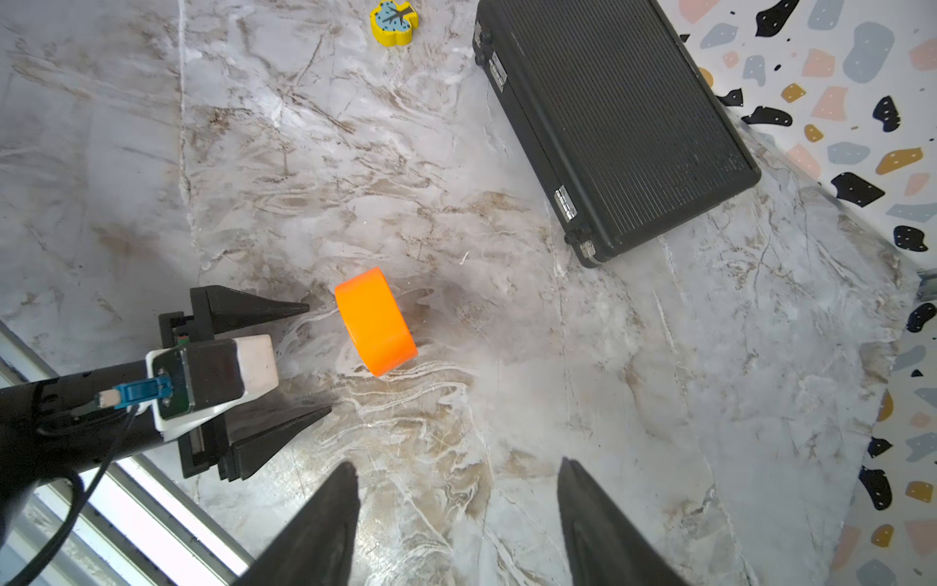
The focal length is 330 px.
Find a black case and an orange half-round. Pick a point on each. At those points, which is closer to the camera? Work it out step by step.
Black case: at (636, 151), depth: about 33.7 cm
Orange half-round: at (376, 324), depth: about 20.1 cm
Compare the depths: 20.1 < 33.7
Closer to the camera: orange half-round
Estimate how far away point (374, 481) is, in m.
0.297
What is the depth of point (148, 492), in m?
0.270
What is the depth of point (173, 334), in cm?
22.3
